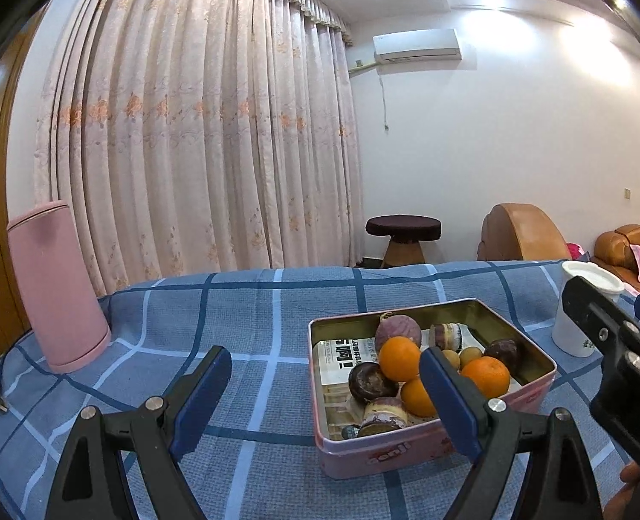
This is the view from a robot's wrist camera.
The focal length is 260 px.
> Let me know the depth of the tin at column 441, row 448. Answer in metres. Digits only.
0.132
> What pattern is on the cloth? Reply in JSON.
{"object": "cloth", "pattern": "plaid"}
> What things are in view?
A tin of fruit and other items, a pink cylinder, a white cup, a blue cloth, black gripper jaws, curtains, a stool, brown leather seats and an air conditioner.
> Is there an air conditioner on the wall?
Yes, high up.
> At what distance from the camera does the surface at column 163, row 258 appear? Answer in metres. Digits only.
0.998
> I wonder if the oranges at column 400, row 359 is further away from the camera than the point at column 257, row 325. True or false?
False
